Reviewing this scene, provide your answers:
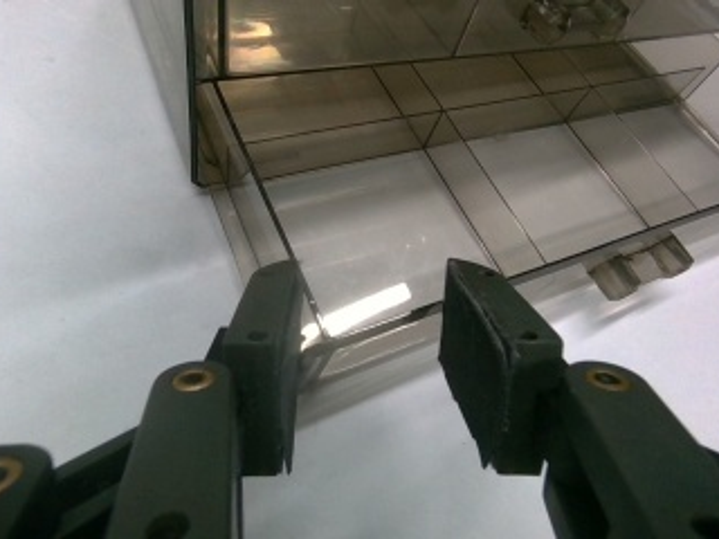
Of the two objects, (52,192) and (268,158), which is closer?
(52,192)

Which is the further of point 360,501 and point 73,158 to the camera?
point 73,158

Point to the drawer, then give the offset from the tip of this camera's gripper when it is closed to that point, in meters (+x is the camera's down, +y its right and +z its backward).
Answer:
[389,223], offset (-0.023, 0.008, -0.048)

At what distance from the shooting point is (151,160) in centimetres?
15.1

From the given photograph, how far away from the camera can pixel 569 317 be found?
0.160 meters

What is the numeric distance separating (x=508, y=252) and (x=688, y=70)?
14.9 centimetres

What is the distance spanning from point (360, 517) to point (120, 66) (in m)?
0.166

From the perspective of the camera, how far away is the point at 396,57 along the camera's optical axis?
0.467 ft

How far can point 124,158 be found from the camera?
149mm

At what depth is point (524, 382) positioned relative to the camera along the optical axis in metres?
0.071

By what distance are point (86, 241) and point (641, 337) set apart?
0.173 meters

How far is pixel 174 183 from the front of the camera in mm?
149

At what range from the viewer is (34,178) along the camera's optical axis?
0.137m

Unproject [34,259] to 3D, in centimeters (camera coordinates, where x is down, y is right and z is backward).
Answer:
(-0.3, -8.8, -12.5)

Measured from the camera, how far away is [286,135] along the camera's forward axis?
166 millimetres

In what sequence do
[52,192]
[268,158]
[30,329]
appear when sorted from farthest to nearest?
[268,158] → [52,192] → [30,329]

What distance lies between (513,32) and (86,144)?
13.8cm

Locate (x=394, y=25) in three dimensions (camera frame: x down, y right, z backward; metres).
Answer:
(-0.066, 0.009, -0.132)
